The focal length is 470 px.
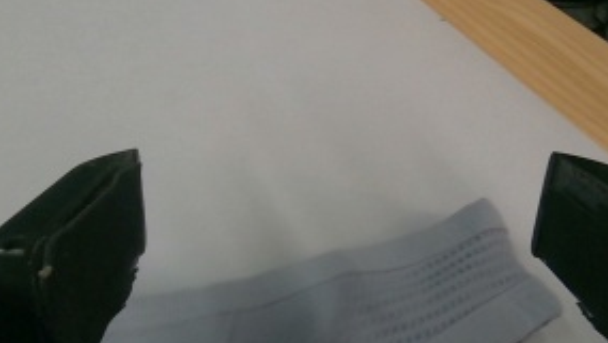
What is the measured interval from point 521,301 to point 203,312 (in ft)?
0.365

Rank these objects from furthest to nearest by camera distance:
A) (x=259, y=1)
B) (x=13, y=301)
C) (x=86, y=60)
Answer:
1. (x=259, y=1)
2. (x=86, y=60)
3. (x=13, y=301)

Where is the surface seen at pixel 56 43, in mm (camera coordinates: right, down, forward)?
(-144, -75, 262)

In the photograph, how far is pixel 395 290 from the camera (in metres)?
0.157

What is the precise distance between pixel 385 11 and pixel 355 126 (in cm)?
9.7

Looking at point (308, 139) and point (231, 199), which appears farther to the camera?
point (308, 139)

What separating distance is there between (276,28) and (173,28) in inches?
2.42

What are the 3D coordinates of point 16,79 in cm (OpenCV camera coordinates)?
(-15.7, -5.0, 24.5)

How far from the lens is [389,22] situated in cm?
27.8

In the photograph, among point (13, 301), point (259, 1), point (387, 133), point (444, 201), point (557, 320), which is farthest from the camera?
point (259, 1)

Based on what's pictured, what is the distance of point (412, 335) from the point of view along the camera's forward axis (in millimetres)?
147

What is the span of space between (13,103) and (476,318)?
23.8 centimetres

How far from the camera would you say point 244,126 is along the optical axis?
0.230m

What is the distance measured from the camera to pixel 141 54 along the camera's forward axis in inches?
10.17

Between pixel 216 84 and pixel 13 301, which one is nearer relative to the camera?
pixel 13 301

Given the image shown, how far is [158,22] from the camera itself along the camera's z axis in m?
0.275

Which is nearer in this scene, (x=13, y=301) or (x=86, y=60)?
(x=13, y=301)

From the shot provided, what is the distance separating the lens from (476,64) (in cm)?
25.9

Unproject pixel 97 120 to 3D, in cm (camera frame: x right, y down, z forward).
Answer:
(-10.5, -2.6, 23.0)

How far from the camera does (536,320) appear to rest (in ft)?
0.499

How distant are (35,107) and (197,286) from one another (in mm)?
135

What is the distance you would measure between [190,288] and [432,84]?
0.528ft

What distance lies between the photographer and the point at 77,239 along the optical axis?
67 millimetres
